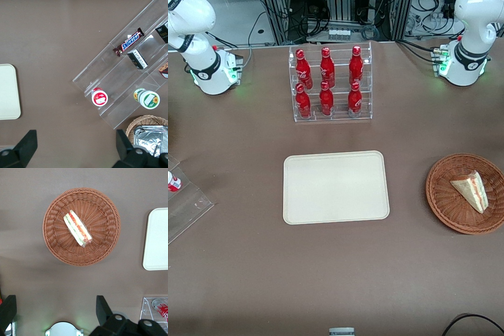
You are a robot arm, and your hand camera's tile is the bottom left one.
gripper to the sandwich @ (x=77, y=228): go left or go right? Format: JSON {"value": "right"}
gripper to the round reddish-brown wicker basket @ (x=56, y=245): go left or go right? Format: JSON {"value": "left"}
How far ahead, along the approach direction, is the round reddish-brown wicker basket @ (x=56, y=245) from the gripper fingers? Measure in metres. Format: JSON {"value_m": 0.411}
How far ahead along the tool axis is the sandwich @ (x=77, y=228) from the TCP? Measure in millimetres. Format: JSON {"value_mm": 329}
